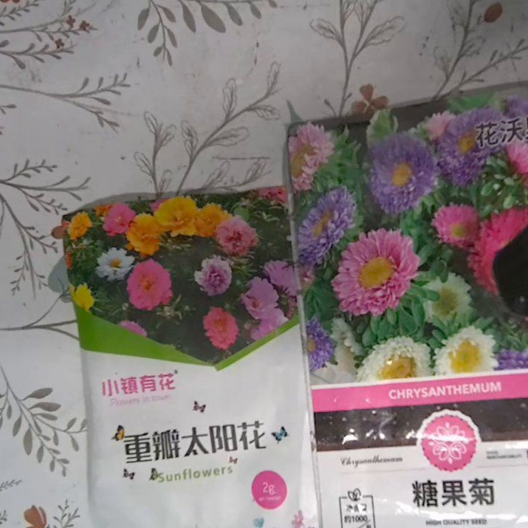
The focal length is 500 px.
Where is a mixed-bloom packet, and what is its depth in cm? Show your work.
Location: (185, 287)
Opposite edges: (85, 388), (303, 366)
Size in the image = sqrt((303 - 85)**2 + (388 - 366)**2) = 219 px
Physical size ~ 9.9 cm
Distance = focal length * physical size / size in the image = 500 * 9.9 / 219 = 22.6 cm
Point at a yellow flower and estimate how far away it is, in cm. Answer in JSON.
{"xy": [175, 213], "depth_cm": 21.1}
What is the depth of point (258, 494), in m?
0.219
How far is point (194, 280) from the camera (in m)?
0.214
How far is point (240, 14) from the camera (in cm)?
21.0
